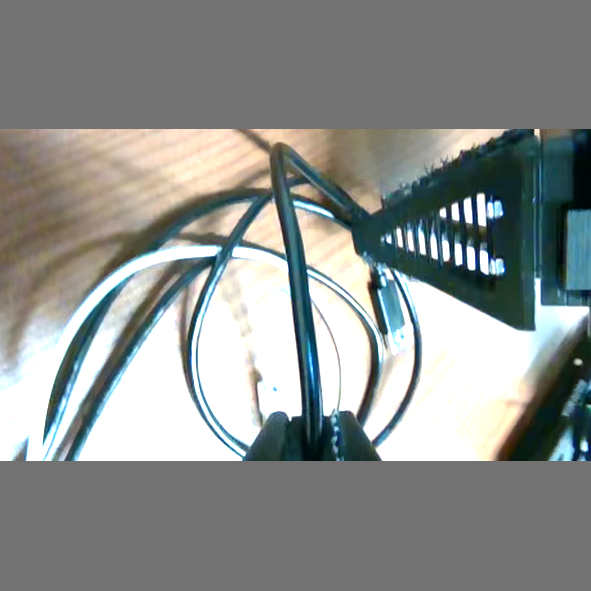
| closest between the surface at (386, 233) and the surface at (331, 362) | the surface at (386, 233) |
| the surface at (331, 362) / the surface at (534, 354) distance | 9.0 inches |
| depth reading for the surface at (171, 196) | 6.2 inches |
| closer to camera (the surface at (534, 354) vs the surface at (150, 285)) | the surface at (150, 285) |
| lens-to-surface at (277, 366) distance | 7.5 inches |
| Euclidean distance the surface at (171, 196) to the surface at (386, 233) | 3.4 inches |
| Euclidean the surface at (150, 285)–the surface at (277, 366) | 2.7 inches |
